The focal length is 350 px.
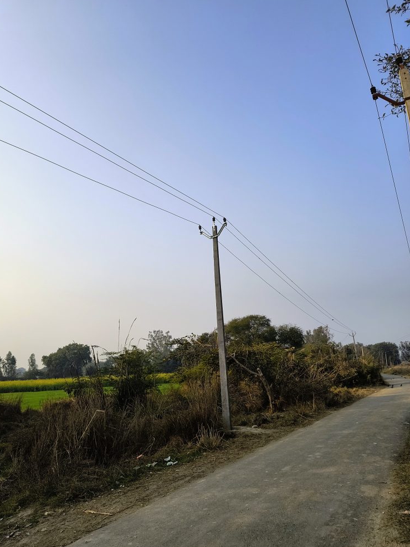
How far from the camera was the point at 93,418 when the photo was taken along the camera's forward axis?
8.64m

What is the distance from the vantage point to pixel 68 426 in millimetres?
8367

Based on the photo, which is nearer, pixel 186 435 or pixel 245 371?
pixel 186 435

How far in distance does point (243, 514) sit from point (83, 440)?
4.88m

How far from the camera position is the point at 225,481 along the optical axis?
6584 millimetres

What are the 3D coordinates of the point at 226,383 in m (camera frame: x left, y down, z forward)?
(-0.74, 3.74, 11.91)

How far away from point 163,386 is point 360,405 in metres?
10.2

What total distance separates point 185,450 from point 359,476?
500cm

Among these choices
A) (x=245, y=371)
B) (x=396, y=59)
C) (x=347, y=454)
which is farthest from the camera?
(x=245, y=371)

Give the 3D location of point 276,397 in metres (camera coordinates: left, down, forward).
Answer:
(-3.38, 5.84, 16.58)

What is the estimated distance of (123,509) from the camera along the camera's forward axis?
19.0 feet

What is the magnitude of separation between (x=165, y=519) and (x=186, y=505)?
58cm

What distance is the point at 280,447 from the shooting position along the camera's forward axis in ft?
30.8

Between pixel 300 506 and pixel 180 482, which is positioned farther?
pixel 180 482

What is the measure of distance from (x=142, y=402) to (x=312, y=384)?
921 centimetres

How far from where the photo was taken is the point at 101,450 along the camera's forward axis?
8.63 metres

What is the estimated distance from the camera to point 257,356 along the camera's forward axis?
16543mm

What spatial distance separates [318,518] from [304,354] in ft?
70.2

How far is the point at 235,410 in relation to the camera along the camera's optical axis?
1535cm

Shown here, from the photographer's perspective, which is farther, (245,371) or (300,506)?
(245,371)

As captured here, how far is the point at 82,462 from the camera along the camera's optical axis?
7.84m

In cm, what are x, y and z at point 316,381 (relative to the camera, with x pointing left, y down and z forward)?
(-578, 562, 1822)

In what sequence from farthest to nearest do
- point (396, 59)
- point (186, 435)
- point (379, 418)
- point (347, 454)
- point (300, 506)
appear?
1. point (379, 418)
2. point (186, 435)
3. point (347, 454)
4. point (396, 59)
5. point (300, 506)
